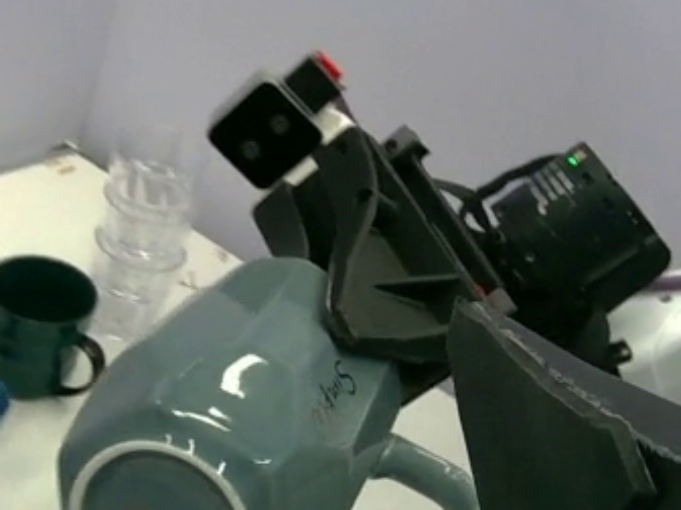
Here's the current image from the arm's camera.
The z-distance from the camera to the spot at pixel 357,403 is 22 centimeters.
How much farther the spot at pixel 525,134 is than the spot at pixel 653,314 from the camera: 40 centimeters.
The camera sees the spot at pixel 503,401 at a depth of 12 centimeters.
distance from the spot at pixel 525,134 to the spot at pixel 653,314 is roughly 43 centimeters
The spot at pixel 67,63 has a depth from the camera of 92 centimeters.
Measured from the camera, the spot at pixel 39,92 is 90 centimeters away.
